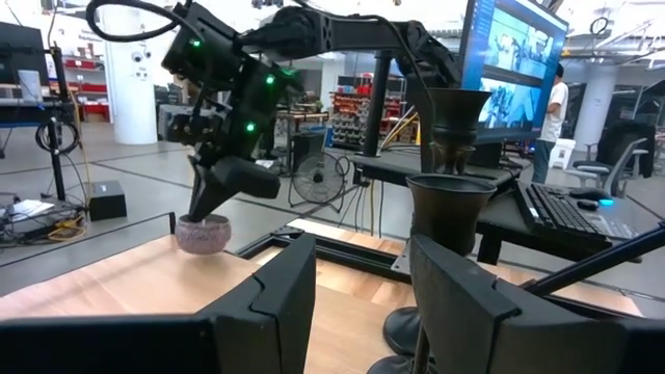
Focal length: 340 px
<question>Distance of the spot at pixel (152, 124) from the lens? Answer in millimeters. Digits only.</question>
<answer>5099</answer>
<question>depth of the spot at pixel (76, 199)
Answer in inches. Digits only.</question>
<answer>109.7</answer>
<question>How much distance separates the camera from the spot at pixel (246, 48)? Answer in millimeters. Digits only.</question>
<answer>367</answer>
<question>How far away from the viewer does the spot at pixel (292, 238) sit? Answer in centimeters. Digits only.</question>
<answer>78.2</answer>
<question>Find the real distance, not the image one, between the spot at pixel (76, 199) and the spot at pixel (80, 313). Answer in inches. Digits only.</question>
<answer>124.5</answer>
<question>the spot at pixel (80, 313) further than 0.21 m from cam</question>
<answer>yes</answer>
